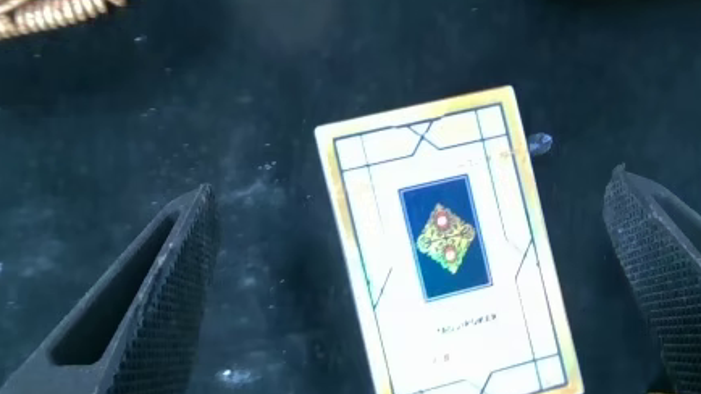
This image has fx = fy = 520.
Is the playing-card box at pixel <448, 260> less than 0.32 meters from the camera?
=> Yes.
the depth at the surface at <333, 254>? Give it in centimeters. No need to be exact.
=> Looks like 16 centimeters.
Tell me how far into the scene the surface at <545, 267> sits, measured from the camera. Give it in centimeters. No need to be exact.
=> 16 centimeters.
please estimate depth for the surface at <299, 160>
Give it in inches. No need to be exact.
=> 6 inches from the camera.
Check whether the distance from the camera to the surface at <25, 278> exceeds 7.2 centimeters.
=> Yes.
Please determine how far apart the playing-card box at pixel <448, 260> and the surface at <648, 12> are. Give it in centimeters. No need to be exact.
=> Close to 11 centimeters.
